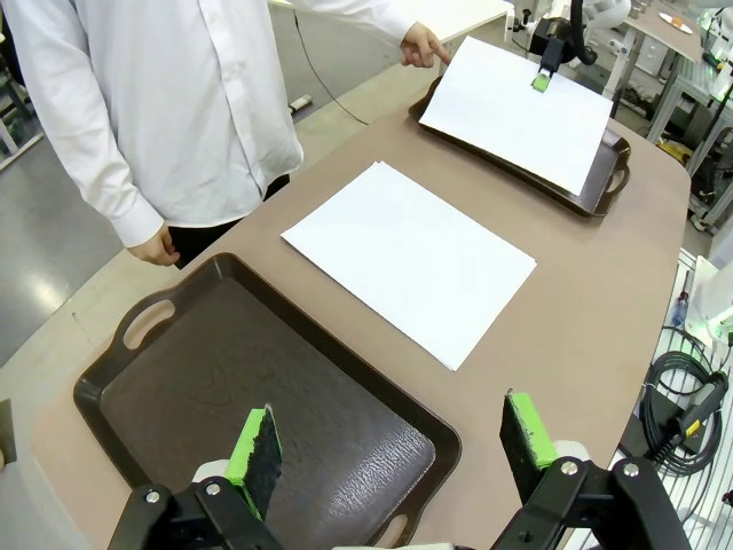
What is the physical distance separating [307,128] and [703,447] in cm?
198.3

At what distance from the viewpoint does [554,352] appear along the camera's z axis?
0.492 metres

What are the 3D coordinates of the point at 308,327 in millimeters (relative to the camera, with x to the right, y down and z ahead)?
(-68, 54, 480)

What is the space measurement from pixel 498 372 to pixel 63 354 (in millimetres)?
1560

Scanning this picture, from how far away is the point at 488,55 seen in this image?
0.656 metres

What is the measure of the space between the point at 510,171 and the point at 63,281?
174.9 centimetres

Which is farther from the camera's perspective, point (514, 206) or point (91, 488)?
point (514, 206)

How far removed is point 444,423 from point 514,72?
0.599 metres

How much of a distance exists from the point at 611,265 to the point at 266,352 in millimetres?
524

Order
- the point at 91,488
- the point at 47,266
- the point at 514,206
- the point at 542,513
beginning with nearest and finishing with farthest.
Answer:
1. the point at 542,513
2. the point at 91,488
3. the point at 514,206
4. the point at 47,266

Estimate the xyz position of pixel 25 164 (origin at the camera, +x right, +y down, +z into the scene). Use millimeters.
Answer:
(-2108, -720, 1864)

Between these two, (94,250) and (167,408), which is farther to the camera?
(94,250)

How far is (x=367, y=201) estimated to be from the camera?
2.010ft

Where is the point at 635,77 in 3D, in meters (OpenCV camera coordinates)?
(2.236, -1.693, 2.635)

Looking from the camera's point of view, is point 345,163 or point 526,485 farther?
point 345,163

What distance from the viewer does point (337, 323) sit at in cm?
50.3

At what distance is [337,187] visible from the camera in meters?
0.626

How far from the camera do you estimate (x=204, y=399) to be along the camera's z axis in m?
0.439

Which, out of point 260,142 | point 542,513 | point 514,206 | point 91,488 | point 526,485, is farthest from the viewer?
point 260,142

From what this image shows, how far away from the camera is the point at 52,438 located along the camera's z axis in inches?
15.58

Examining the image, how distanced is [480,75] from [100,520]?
34.78 inches

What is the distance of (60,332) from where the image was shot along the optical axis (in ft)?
4.350

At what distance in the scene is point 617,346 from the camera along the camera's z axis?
1.633 feet
